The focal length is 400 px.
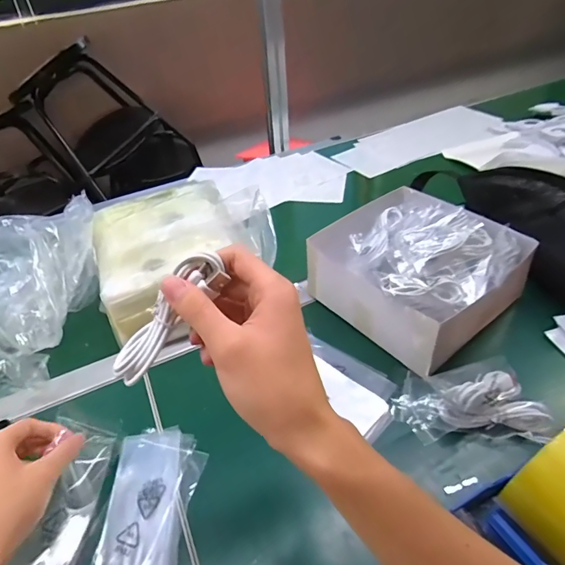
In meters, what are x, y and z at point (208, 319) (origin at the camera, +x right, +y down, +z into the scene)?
(-0.043, 0.021, 0.232)

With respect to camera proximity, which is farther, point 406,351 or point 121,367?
point 406,351

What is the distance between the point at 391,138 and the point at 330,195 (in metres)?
0.43

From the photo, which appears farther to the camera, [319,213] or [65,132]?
[65,132]

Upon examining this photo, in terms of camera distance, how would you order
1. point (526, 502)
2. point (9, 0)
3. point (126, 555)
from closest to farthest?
point (526, 502)
point (126, 555)
point (9, 0)

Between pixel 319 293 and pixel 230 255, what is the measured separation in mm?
312

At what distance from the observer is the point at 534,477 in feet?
1.06

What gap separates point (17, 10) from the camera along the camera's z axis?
4.080 feet

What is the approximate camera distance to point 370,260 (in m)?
0.49

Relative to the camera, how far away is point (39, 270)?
0.43m

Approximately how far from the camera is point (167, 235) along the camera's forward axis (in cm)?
51.9

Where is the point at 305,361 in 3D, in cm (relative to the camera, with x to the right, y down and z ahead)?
(1.3, 4.6, 24.1)

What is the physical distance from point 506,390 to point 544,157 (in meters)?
0.50

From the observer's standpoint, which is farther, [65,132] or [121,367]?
[65,132]

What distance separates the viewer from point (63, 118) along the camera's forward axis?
1326 millimetres

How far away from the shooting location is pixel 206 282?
250 mm

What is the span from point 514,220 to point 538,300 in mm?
138

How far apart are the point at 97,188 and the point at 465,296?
1.18 meters

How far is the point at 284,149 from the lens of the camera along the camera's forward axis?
3.166ft

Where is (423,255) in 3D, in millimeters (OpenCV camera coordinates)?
(157, -31, 460)

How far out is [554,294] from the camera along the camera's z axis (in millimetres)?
541

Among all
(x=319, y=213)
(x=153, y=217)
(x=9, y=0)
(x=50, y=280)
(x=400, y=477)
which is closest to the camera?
(x=400, y=477)

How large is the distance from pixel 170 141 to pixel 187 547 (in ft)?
4.67
